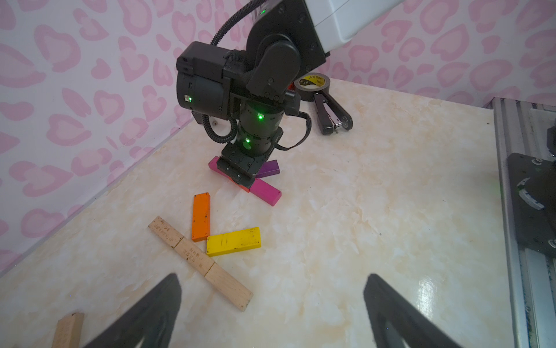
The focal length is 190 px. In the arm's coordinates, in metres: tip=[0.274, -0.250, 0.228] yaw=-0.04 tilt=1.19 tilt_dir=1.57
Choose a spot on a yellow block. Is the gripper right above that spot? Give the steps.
Yellow block: pixel (233, 241)
Spot straight below the gripper: (288, 328)
Gap right in the image ~ -0.085 m
Gap up in the image ~ 0.110 m
Image right, in the arm's axes = (cos(yaw), sin(yaw)) = (cos(-0.04), sin(-0.04)) = (0.999, -0.040)
Image up, in the arm's axes = (-sin(yaw), cos(yaw)) = (0.040, 0.999)
Move = gap right * image right + gap up * image up = -0.085 * (0.999, -0.040) + 0.110 * (0.040, 0.999) = (-0.081, 0.113) m
New position = tip + move = (0.274, -0.250) + (-0.081, 0.113) = (0.193, -0.137) m
Length of the move = sqrt((-0.081)**2 + 0.113**2) = 0.139 m
Lined up (within 0.02 m)? 0.139 >= 0.02, so no
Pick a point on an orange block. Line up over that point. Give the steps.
Orange block: pixel (201, 216)
Spot straight below the gripper: (288, 328)
Gap right in the image ~ -0.152 m
Gap up in the image ~ 0.157 m
Image right, in the arm's axes = (cos(yaw), sin(yaw)) = (cos(-0.04), sin(-0.04)) = (0.999, -0.040)
Image up, in the arm's axes = (-sin(yaw), cos(yaw)) = (0.040, 0.999)
Move = gap right * image right + gap up * image up = -0.152 * (0.999, -0.040) + 0.157 * (0.040, 0.999) = (-0.146, 0.163) m
New position = tip + move = (0.274, -0.250) + (-0.146, 0.163) = (0.128, -0.087) m
Length of the move = sqrt((-0.146)**2 + 0.163**2) = 0.219 m
Lined up to begin with (within 0.02 m)? 0.219 >= 0.02, so no
